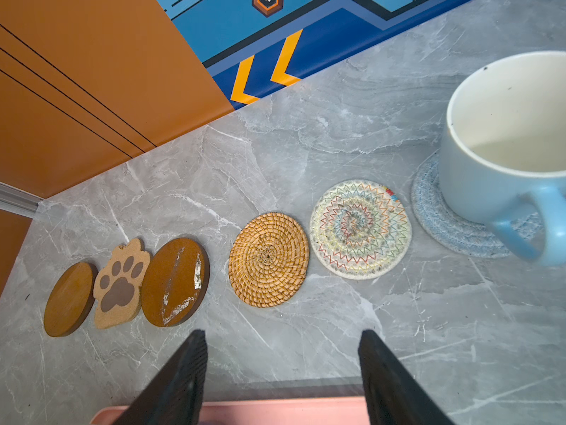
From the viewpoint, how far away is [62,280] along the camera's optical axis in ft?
1.391

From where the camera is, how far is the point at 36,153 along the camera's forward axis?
1.678ft

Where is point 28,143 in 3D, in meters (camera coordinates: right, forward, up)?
(-0.519, 0.487, 0.132)

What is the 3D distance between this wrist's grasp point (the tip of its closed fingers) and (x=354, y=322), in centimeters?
15.9

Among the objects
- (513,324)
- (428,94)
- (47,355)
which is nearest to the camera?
(513,324)

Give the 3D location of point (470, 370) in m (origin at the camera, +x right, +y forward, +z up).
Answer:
(0.146, 0.186, -0.115)

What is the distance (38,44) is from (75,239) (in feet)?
1.028

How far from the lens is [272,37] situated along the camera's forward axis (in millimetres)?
357

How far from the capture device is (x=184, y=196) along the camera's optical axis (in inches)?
15.62

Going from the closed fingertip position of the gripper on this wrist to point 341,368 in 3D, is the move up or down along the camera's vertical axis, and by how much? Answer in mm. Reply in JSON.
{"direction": "down", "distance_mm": 86}

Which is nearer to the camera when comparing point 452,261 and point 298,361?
point 452,261

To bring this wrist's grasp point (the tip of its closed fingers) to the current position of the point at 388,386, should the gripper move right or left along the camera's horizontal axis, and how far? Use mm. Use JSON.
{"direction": "right", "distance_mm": 30}

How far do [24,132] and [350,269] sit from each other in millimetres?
644

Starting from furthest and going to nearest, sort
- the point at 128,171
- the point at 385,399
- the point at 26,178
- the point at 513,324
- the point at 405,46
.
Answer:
the point at 26,178
the point at 128,171
the point at 405,46
the point at 513,324
the point at 385,399

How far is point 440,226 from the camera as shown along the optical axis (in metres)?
0.224

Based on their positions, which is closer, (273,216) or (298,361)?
(298,361)

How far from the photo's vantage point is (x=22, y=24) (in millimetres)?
319

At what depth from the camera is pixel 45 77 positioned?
379mm

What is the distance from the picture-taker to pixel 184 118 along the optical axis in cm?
46.8

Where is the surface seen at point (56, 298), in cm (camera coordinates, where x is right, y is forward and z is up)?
(-38.4, 41.3, -13.7)

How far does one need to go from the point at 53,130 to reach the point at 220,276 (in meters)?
0.459

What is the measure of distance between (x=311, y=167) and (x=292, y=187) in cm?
3.5

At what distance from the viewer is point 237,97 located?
43.9 cm

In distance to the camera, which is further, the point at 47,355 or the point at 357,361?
the point at 47,355

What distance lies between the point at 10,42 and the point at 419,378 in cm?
62.4

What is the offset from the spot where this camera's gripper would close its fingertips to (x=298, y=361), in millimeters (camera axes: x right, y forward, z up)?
(15, 142, -89)

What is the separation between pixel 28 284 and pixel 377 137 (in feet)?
2.278
